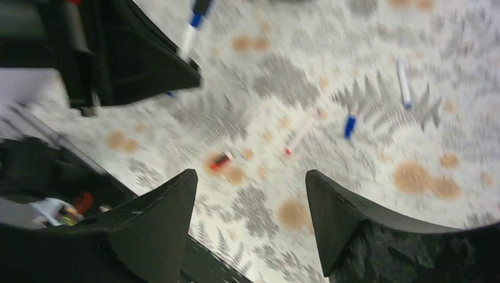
the white pen located at (401, 71) is the destination; in depth from the camera, the blue-ended pen located at (195, 25) goes farther
With respect to the blue-ended pen located at (195, 25), the white pen located at (401, 71) is positioned to the right in the frame.
